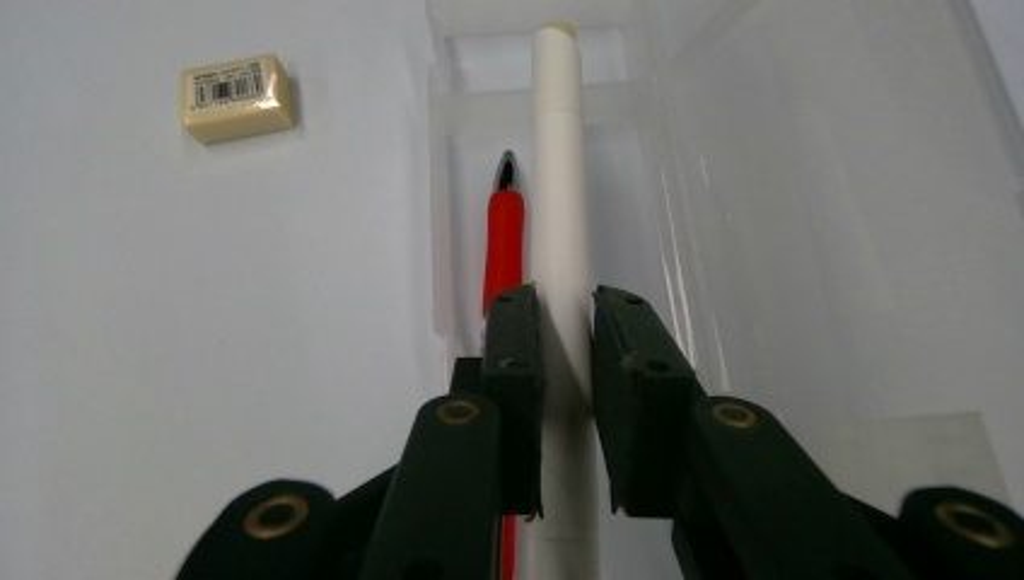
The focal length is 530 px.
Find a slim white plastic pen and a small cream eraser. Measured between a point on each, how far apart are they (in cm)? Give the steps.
Slim white plastic pen: pixel (563, 535), depth: about 8.2 cm
Small cream eraser: pixel (235, 93), depth: about 17.2 cm
Gap across the image: about 14.3 cm
Depth gap = 17.2 - 8.2 = 9.0 cm
Total distance = sqrt(gap across the image^2 + depth gap^2) = sqrt(14.3^2 + 9.0^2) = 16.9 cm
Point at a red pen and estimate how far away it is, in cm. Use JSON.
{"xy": [505, 209], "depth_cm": 15.8}
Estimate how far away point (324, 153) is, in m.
0.179
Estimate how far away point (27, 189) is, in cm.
17.8
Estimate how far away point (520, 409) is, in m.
0.070
